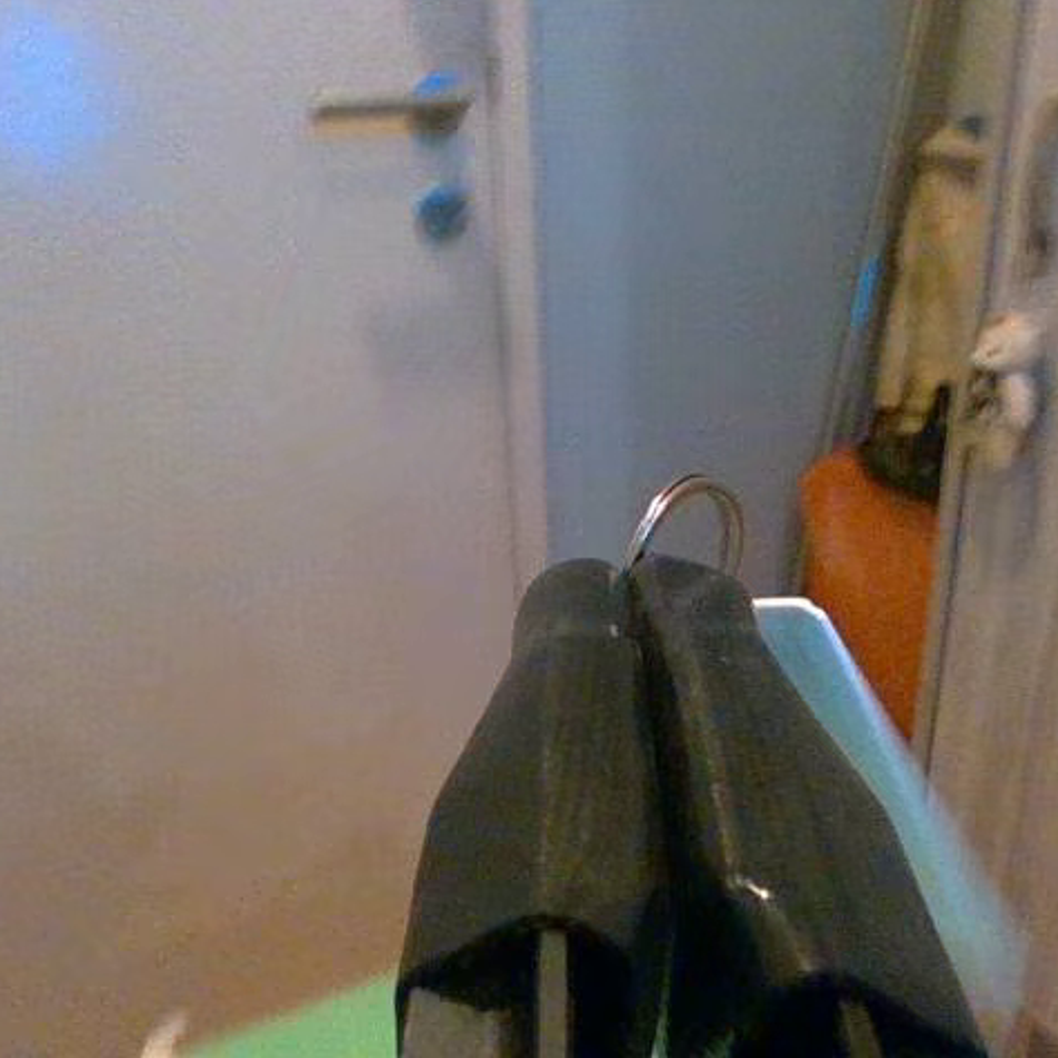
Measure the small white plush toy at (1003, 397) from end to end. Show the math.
True span ≈ 11.3 cm
Endpoints: (998, 468), (1009, 314)
Apparent span = √((1009 − 998)² + (468 − 314)²) = 154 px
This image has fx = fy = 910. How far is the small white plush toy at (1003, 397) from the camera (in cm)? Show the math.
Depth = focal length × true span / apparent span = 910 × 11.3 / 154 = 66.8 cm
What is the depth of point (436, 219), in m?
0.797
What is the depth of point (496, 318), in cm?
85.1
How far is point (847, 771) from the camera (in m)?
0.067
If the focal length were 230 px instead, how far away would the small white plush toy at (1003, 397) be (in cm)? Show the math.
Depth = focal length × true span / apparent span = 230 × 11.3 / 154 = 16.9 cm
